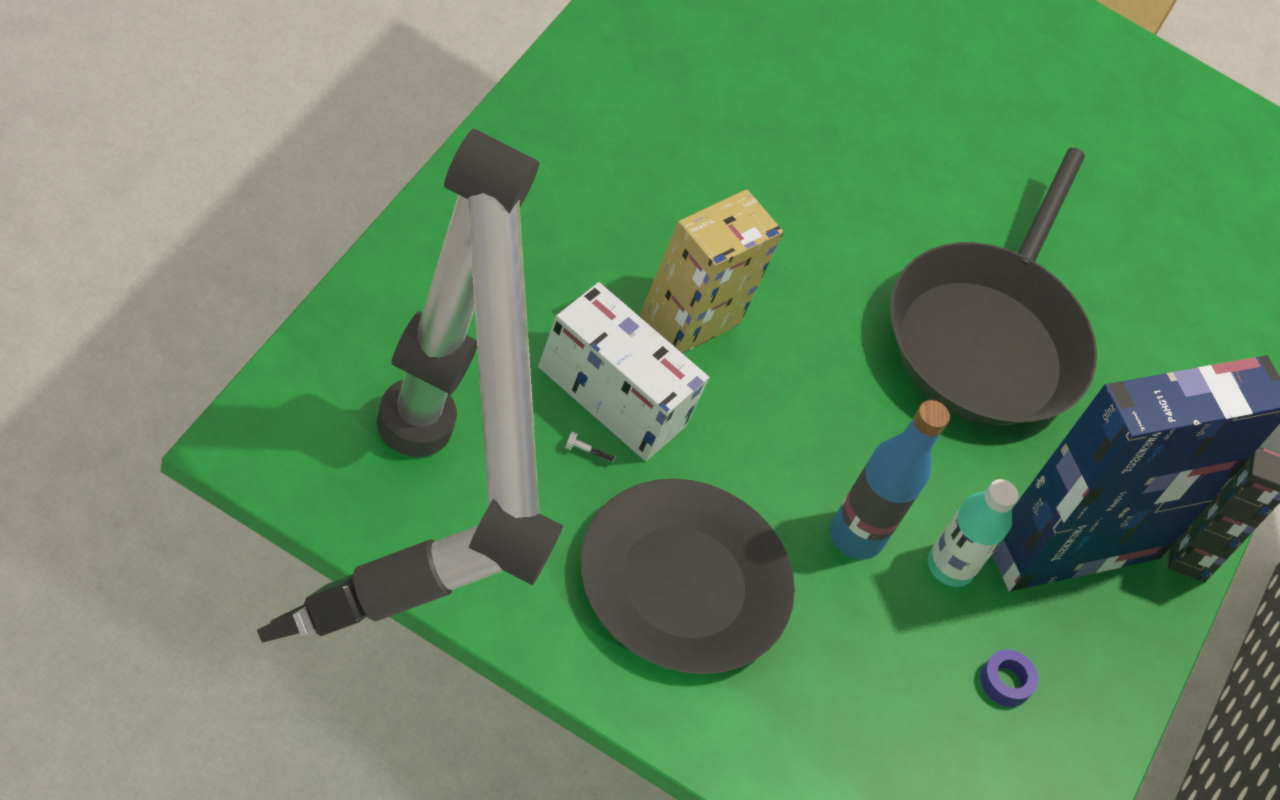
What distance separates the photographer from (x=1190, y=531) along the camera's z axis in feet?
7.47

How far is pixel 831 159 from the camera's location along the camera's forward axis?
251.9 centimetres

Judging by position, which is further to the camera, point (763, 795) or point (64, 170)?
point (64, 170)

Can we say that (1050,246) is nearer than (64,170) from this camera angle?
Yes

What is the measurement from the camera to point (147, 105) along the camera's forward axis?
130.64 inches

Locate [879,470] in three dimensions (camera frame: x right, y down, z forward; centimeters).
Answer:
(23.3, 6.9, 211.1)

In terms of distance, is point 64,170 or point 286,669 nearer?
point 286,669

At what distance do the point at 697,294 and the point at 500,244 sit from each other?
399mm

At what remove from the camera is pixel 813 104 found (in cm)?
256.1

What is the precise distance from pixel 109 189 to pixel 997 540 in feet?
5.32

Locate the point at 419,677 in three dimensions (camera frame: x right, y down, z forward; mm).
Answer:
(-295, 371, 2898)

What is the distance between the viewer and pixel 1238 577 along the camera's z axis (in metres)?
3.32

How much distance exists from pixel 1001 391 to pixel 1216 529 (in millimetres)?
285

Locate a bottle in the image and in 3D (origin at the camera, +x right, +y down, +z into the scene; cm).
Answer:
(973,534), at (33.1, 13.4, 215.2)

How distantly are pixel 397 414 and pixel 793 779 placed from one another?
0.53 m

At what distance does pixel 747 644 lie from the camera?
211.7 cm

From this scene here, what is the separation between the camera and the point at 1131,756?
2.17 metres

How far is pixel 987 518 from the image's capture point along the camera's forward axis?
213.8 centimetres
